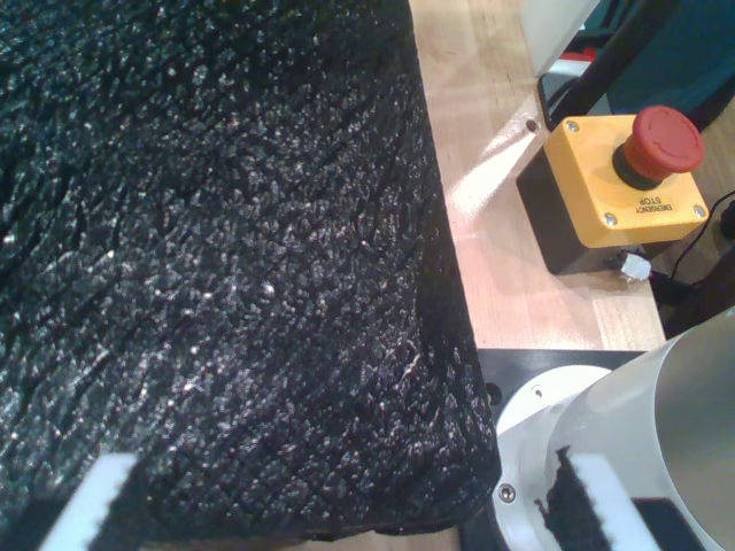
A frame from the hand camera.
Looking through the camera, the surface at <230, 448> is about 0.221 m away.
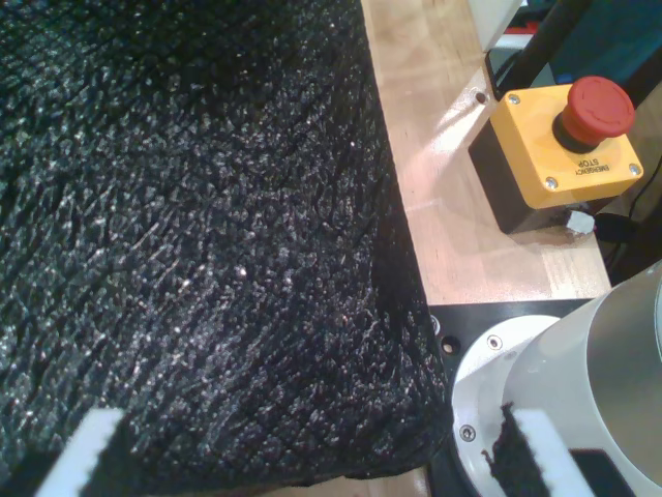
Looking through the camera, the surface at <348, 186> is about 0.293 m away.
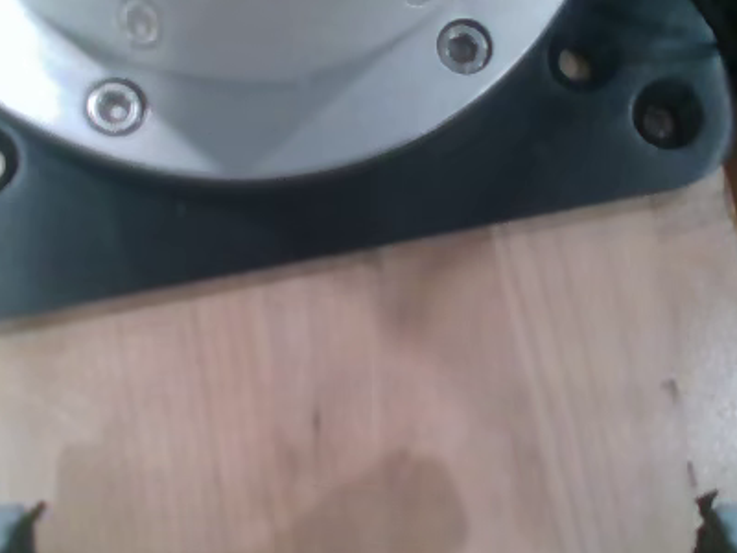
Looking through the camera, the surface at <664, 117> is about 0.191 m away.
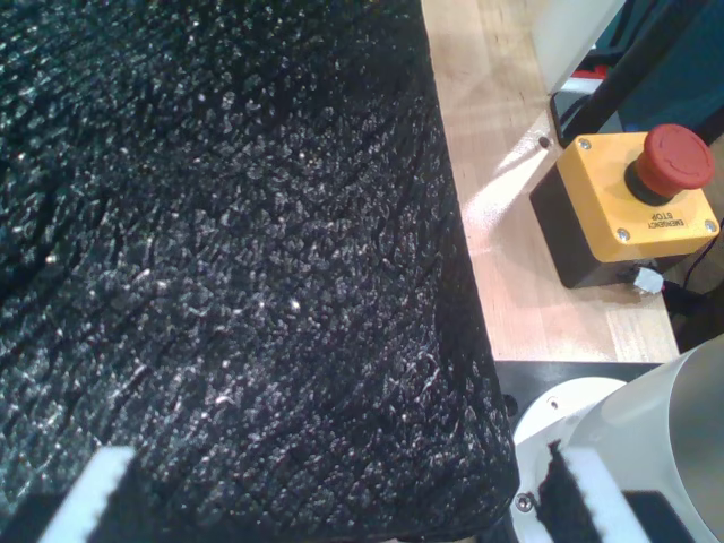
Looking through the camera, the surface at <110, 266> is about 0.247 m away.
